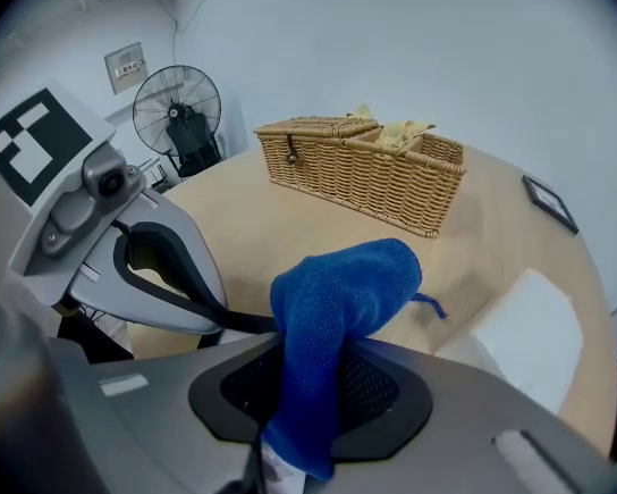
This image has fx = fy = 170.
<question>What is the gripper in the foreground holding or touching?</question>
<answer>A blue cloth item</answer>
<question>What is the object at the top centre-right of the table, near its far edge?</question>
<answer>It is a woven wicker basket with a lid on one side.</answer>
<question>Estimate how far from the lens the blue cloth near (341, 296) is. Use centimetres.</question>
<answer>8.5 cm</answer>
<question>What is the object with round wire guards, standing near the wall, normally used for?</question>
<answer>It is normally used to move air and cool a room.</answer>
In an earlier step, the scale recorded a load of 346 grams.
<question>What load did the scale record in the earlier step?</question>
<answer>The scale recorded a load of 346 grams.</answer>
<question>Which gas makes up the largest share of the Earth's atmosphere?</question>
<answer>Nitrogen</answer>
